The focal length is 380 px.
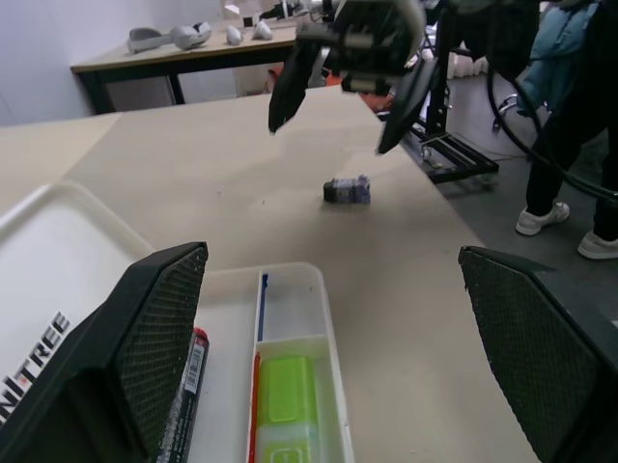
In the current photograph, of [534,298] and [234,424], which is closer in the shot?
[534,298]

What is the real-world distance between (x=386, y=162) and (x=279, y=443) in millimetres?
311

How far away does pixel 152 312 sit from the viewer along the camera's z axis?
6.9 centimetres

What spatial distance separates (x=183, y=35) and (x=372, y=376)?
1341 mm

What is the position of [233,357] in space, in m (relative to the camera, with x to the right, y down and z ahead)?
(-0.041, 0.069, 0.209)

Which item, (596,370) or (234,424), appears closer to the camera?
(596,370)

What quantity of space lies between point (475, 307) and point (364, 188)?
0.236 meters

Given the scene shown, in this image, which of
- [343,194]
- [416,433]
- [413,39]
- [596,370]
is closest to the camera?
[596,370]

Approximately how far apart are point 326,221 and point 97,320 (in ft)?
0.861

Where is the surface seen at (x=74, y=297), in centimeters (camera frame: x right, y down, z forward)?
(-11.2, 3.1, 18.1)

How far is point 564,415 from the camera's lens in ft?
0.209

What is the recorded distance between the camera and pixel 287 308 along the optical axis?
0.233 m

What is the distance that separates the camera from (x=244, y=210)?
345 millimetres

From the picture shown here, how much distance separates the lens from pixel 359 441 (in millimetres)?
168

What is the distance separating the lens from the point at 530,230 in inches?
58.32

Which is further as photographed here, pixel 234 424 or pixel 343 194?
pixel 343 194

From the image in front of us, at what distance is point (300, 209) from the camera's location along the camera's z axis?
33.9 centimetres

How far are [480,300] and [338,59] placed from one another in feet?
0.732

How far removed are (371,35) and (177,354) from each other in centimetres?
23.6

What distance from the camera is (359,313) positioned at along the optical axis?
0.228 meters

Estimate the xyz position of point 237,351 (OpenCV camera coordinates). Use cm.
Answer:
(-4.0, 6.6, 21.2)

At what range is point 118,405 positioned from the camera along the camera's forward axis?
0.200 ft

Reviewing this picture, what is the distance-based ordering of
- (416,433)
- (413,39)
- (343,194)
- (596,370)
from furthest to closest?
(343,194) > (413,39) > (416,433) > (596,370)
